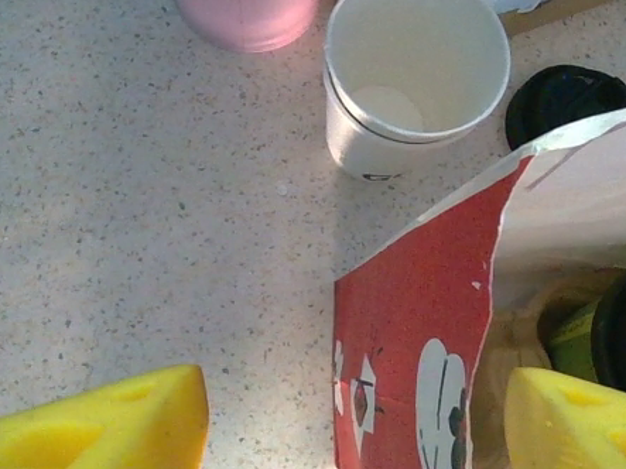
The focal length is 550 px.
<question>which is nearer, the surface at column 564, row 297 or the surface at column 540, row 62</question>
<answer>The surface at column 564, row 297</answer>
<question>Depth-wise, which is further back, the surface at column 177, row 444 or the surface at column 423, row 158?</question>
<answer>The surface at column 423, row 158</answer>
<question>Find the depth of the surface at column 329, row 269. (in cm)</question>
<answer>Approx. 35.3 cm</answer>
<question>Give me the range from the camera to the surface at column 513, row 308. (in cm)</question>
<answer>Approx. 32.8 cm</answer>
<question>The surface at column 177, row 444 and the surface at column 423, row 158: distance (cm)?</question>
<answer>Approx. 23.1 cm</answer>
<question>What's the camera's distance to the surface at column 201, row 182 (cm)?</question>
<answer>Approx. 35.8 cm</answer>
